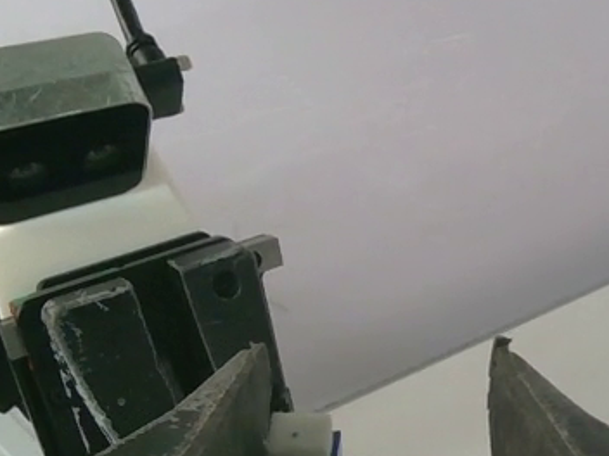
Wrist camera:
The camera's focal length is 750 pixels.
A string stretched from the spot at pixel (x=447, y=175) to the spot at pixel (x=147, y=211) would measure 0.647 m.
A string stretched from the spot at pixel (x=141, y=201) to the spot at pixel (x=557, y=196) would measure 0.738 m.
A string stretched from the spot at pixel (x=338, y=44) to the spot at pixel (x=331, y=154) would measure 0.113 m.
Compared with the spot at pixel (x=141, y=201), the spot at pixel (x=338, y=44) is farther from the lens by 0.531 m.
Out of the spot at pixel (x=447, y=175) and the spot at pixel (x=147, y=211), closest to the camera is the spot at pixel (x=147, y=211).
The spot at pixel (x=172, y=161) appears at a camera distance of 0.763 m.
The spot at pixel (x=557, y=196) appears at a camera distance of 0.865 m.
